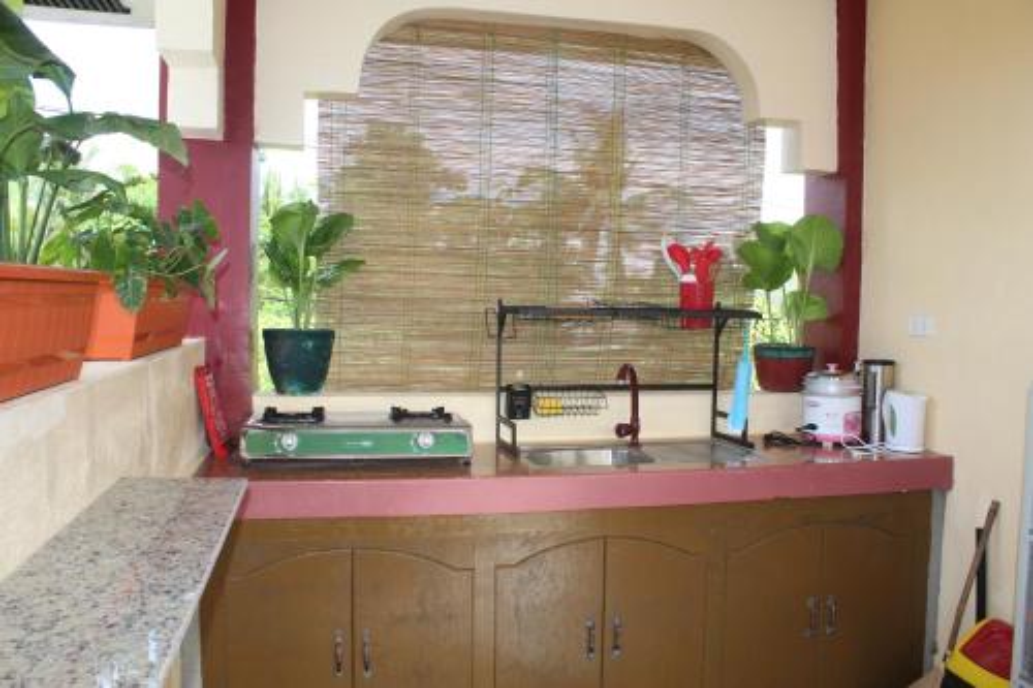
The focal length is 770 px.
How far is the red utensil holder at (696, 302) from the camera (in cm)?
276.2
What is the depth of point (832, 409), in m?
2.695
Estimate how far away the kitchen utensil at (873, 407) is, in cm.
272.5
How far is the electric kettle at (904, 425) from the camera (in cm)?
260.5
